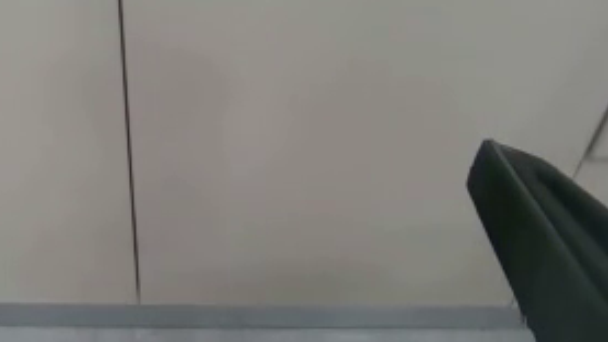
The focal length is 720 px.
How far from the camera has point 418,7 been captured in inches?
22.27

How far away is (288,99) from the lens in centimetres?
60.5

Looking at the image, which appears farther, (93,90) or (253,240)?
(253,240)

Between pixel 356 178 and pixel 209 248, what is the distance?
164mm

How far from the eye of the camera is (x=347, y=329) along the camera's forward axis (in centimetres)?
92.2

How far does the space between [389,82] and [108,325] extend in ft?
1.607

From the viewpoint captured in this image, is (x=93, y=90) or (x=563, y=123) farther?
(x=563, y=123)

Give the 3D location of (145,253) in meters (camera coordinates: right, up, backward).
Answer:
(-0.163, -0.084, -0.711)

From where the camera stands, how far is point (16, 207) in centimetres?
64.6

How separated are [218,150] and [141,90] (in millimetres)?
91

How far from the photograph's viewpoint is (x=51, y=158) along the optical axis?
61.3cm

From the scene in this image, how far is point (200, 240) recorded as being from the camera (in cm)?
70.8

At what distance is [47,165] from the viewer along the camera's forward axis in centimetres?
61.8

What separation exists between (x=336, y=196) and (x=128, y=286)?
0.244 m

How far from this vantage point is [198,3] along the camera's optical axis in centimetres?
53.4

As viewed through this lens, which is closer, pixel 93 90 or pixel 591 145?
pixel 93 90

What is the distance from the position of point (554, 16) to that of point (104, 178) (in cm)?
39.1

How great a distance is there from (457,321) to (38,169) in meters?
0.557

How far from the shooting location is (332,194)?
68.7 cm

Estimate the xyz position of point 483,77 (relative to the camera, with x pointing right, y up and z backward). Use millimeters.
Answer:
(140, 75, -619)

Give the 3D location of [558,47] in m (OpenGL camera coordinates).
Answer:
(0.193, 0.096, -0.610)
